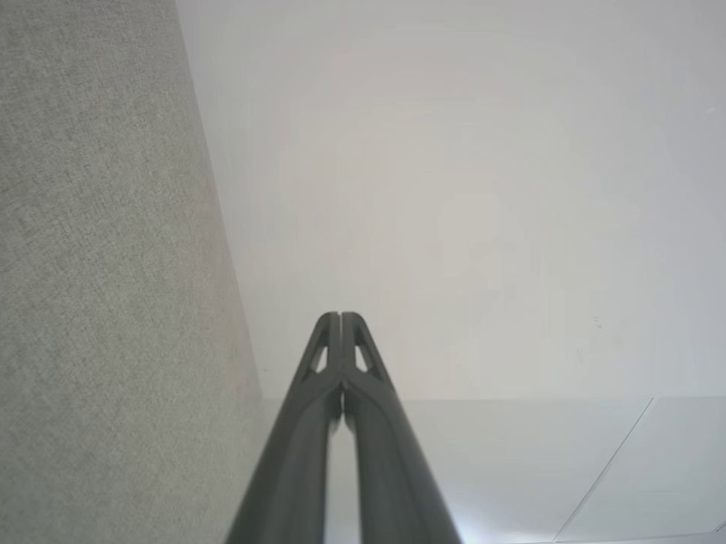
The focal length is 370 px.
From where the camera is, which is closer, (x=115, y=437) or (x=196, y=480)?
(x=115, y=437)

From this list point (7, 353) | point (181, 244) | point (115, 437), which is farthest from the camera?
point (181, 244)

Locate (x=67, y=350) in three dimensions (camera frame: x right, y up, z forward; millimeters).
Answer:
(-131, -35, 156)

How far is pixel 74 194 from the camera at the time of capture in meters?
0.16

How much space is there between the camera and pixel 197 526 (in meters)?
0.27

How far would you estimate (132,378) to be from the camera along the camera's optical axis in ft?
0.66

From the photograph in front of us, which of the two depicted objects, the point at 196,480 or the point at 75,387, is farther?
the point at 196,480

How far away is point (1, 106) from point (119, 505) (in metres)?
0.20

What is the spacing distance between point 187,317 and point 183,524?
143 mm

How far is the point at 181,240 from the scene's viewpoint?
0.856 ft

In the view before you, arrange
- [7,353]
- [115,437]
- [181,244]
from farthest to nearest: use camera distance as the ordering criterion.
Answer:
[181,244] > [115,437] > [7,353]

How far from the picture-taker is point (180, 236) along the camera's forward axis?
259 mm

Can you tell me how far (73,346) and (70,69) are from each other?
129 mm

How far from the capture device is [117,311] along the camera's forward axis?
0.620 ft

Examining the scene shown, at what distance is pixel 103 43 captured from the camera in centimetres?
18.2

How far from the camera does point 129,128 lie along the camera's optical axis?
0.20 metres

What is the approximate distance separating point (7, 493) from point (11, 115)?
14.5 cm

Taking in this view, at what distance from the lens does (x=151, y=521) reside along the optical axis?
0.705ft

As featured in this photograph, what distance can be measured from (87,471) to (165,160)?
0.613 feet

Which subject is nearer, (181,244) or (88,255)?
(88,255)

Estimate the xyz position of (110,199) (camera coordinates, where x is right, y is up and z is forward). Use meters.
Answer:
(-0.132, 0.038, 0.185)

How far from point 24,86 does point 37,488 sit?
0.16m

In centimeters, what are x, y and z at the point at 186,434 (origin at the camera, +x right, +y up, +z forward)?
(-12.6, -11.6, 25.9)
